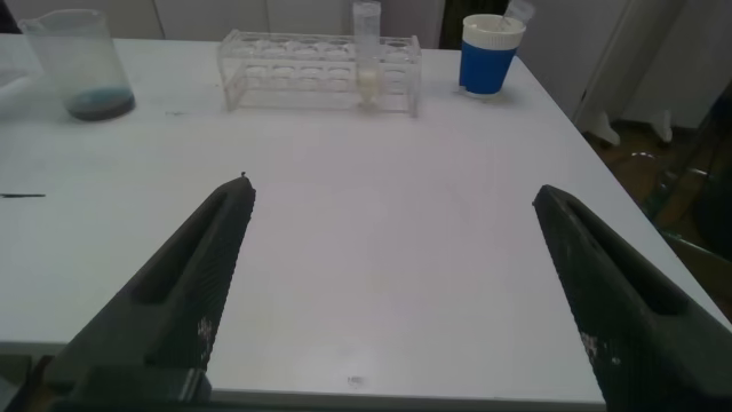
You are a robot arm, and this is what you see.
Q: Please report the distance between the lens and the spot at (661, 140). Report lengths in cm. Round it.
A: ~168 centimetres.
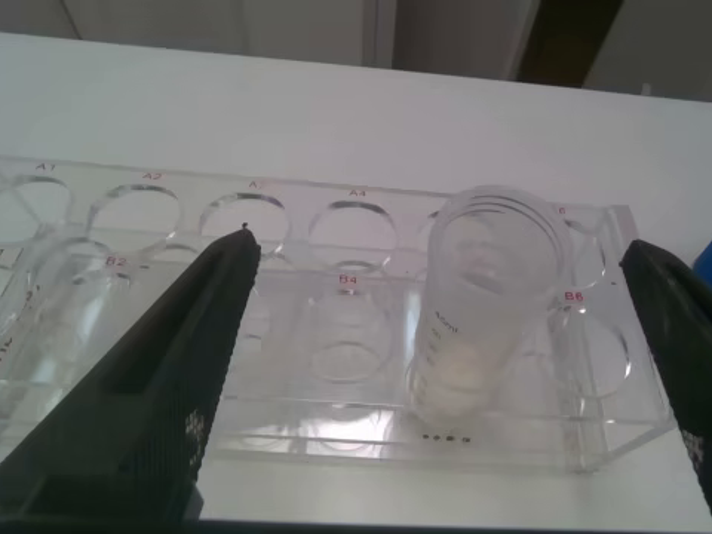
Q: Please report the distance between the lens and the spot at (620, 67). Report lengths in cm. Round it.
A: ~120 centimetres.
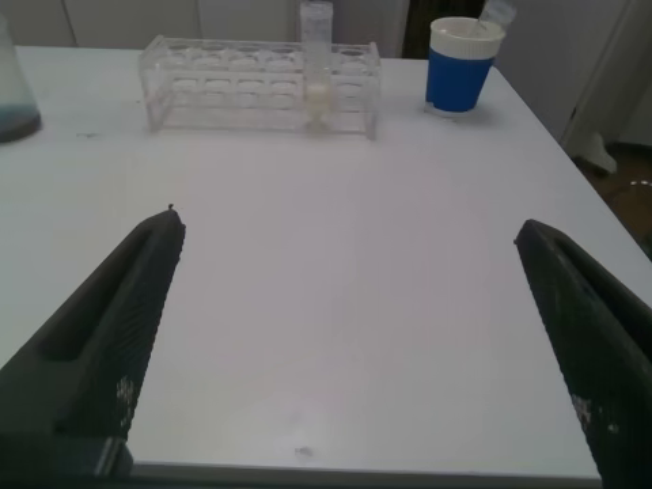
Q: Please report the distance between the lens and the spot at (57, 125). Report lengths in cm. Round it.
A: ~46 centimetres.
